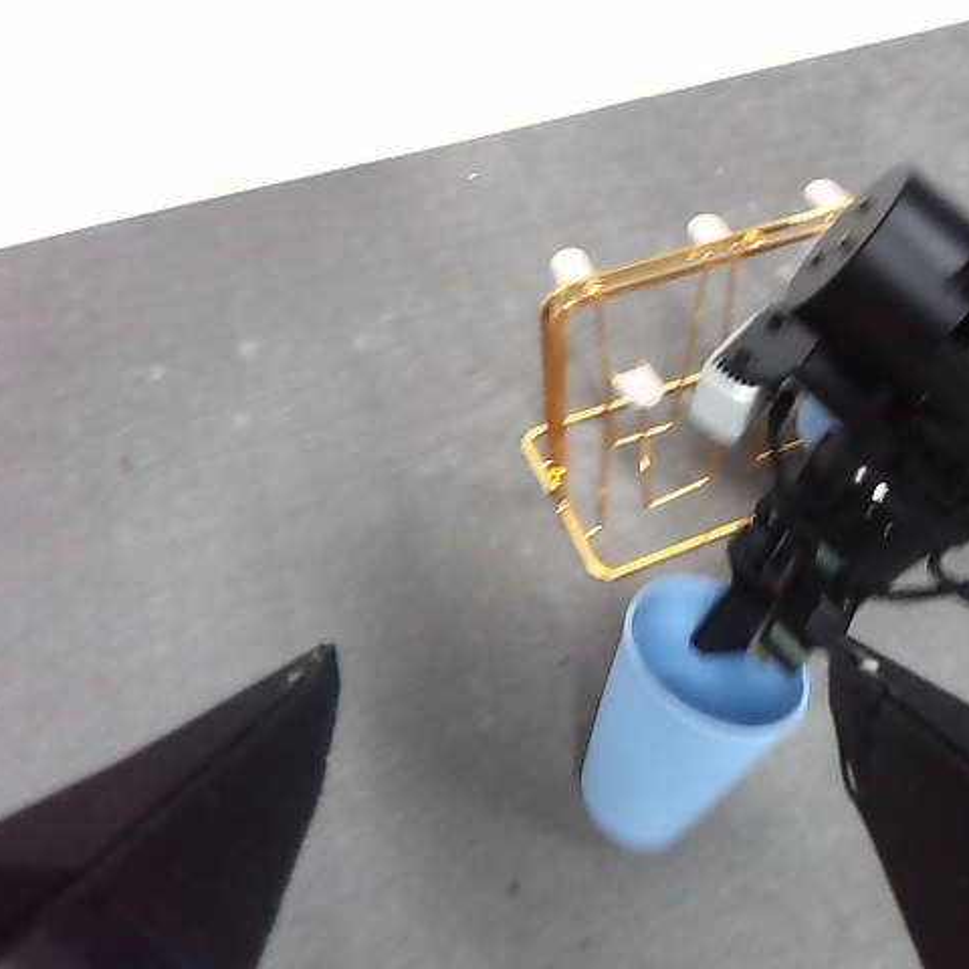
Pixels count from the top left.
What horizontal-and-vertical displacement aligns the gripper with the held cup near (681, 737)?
Right by 3.9 centimeters, down by 15.2 centimeters.
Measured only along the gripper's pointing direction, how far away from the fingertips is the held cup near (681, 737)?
19.4 centimeters.
